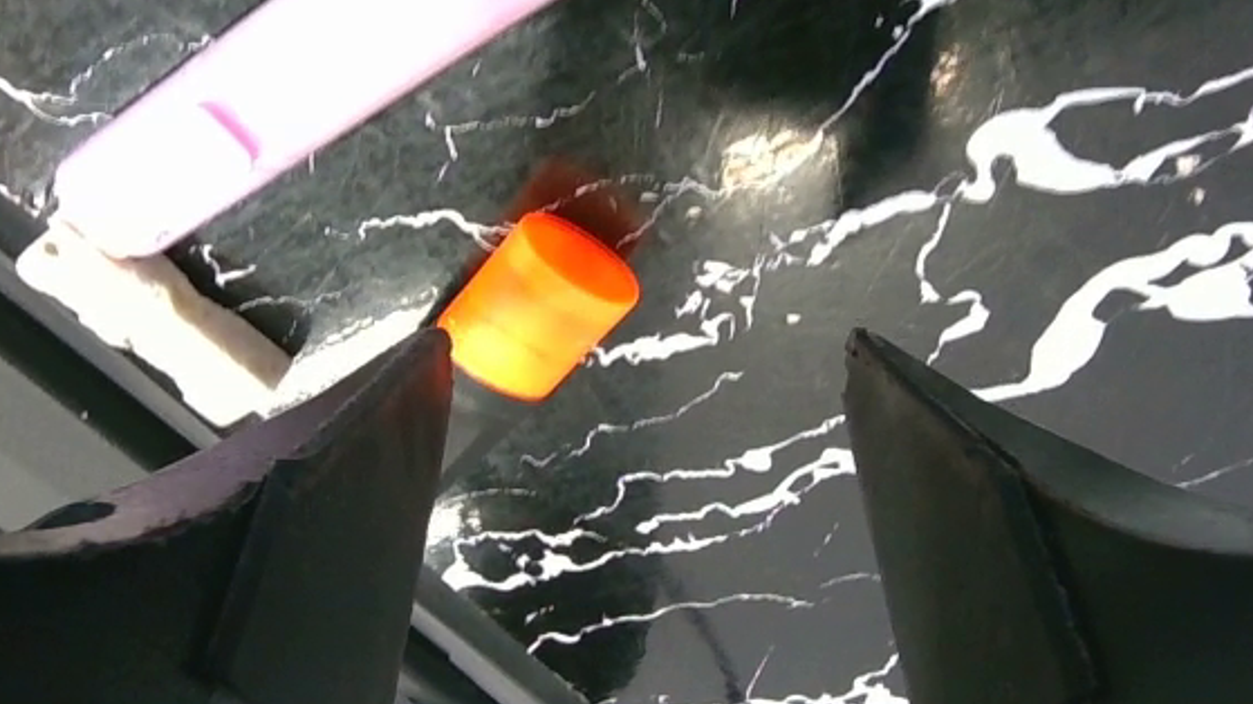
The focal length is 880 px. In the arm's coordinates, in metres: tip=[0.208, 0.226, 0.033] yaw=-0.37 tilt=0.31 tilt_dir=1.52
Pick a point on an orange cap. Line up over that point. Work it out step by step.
Orange cap: at (550, 292)
Where the gripper would land: (657, 264)
Gap right in the picture ≈ -0.018 m
Gap up in the picture ≈ 0.005 m, ignoring height (the point only appears below the landing spot because of the viewpoint)
Picture right, in the arm's axes = (cos(yaw), sin(yaw)) = (cos(-0.37), sin(-0.37)) = (0.932, -0.362)
Picture up, in the arm's axes = (-sin(yaw), cos(yaw)) = (0.362, 0.932)
Move = gap right × picture right + gap up × picture up = -0.018 × (0.932, -0.362) + 0.005 × (0.362, 0.932) = (-0.015, 0.011) m
New position = tip + move = (0.208, 0.226) + (-0.015, 0.011) = (0.193, 0.237) m
Length of the move = √((-0.015)² + 0.011²) = 0.019 m
Lined up before the move (within 0.02 m)? 0.019 < 0.02, so yes
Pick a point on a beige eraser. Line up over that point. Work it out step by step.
Beige eraser: at (142, 308)
Where the gripper would land: (657, 264)
Gap right in the picture ≈ -0.105 m
Gap up in the picture ≈ -0.009 m
Picture right, in the arm's axes = (cos(yaw), sin(yaw)) = (cos(-0.37), sin(-0.37)) = (0.932, -0.362)
Picture up, in the arm's axes = (-sin(yaw), cos(yaw)) = (0.362, 0.932)
Move = gap right × picture right + gap up × picture up = -0.105 × (0.932, -0.362) + (-0.009) × (0.362, 0.932) = (-0.101, 0.030) m
New position = tip + move = (0.208, 0.226) + (-0.101, 0.030) = (0.107, 0.256) m
Length of the move = √((-0.101)² + 0.030²) = 0.105 m
Lined up before the move (within 0.02 m)? 0.105 ≥ 0.02, so no
